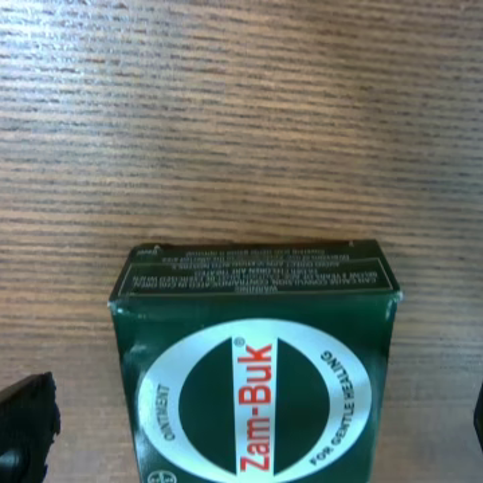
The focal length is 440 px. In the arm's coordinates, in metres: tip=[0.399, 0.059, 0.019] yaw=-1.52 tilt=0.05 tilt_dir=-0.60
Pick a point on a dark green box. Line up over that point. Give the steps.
Dark green box: pixel (255, 322)
Where the gripper would land: (265, 379)
Gap right in the picture ≈ -0.002 m
Gap up in the picture ≈ 0.016 m
Picture right, in the arm's axes = (cos(yaw), sin(yaw)) = (cos(-1.52), sin(-1.52)) = (0.051, -0.999)
Picture up, in the arm's axes = (-sin(yaw), cos(yaw)) = (0.999, 0.051)
Move = gap right × picture right + gap up × picture up = -0.002 × (0.051, -0.999) + 0.016 × (0.999, 0.051) = (0.016, 0.003) m
Target = tip + move = (0.399, 0.059) + (0.016, 0.003) = (0.415, 0.062) m
Distance to move = √(0.016² + 0.003²) = 0.016 m
Lined up before moving (within 0.02 m)? 0.016 < 0.02, so yes
